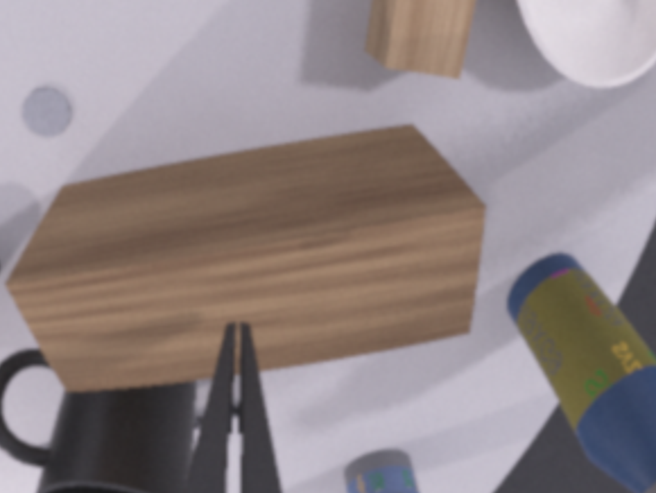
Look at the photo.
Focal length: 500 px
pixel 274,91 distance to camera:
18.6 cm
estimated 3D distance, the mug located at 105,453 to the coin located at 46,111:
13.9 cm
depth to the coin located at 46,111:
16.9 cm
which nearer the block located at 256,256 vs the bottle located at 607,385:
the block
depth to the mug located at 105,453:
17.1 cm
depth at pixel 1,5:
14.3 cm
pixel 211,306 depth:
15.0 cm
